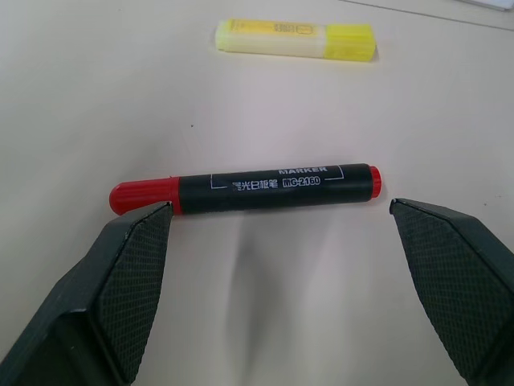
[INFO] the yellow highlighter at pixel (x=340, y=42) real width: 2.0 cm
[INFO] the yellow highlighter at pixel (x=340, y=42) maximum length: 10.2 cm
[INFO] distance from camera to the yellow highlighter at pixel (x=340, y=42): 20.1 cm
